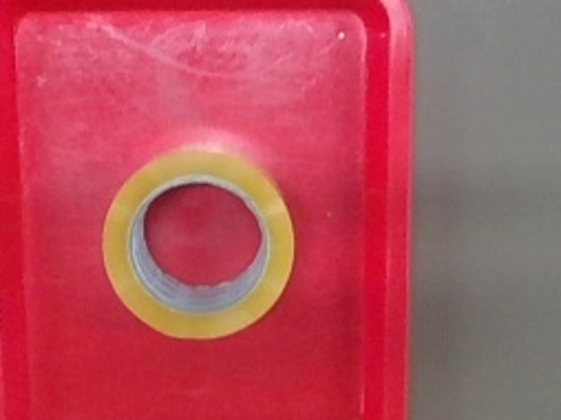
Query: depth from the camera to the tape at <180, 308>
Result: approx. 50 centimeters
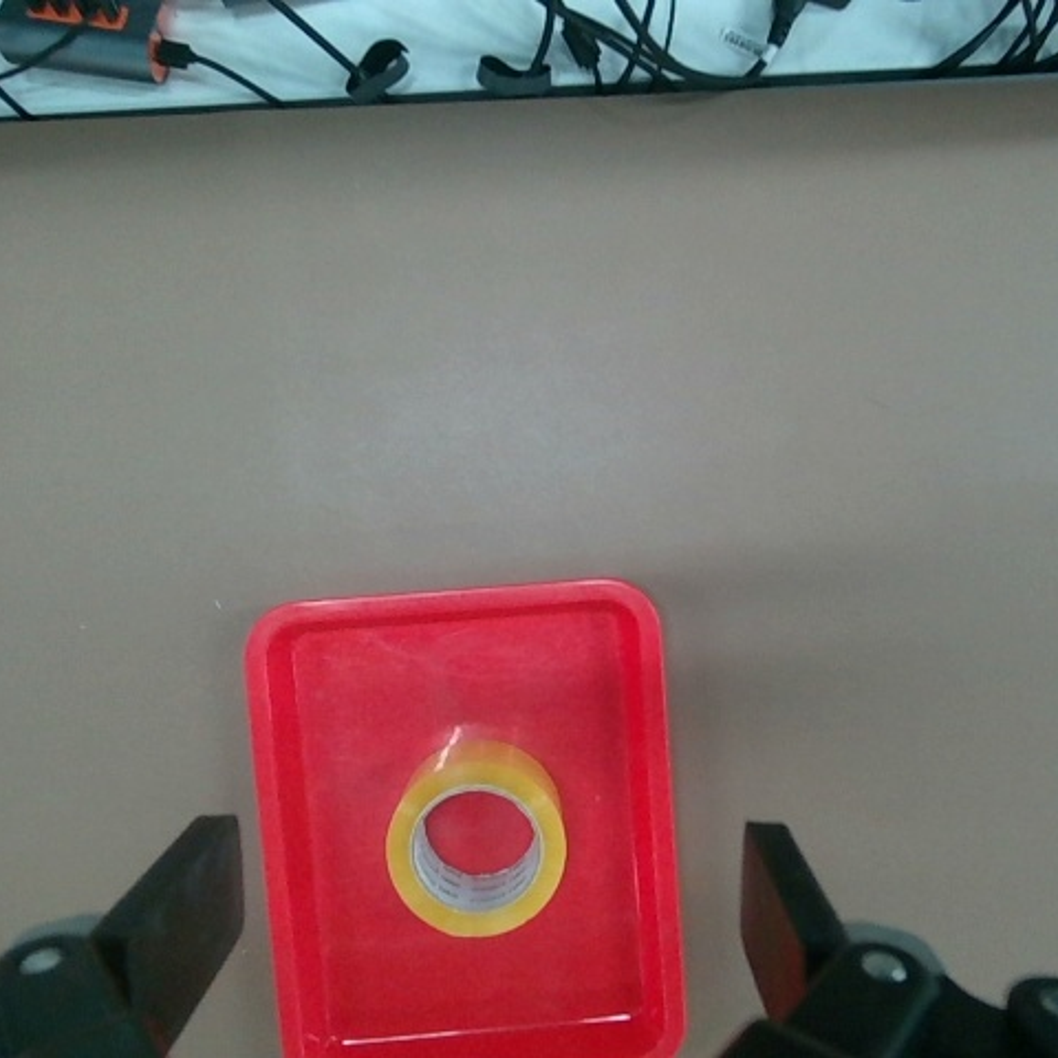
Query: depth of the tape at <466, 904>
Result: approx. 53 centimeters
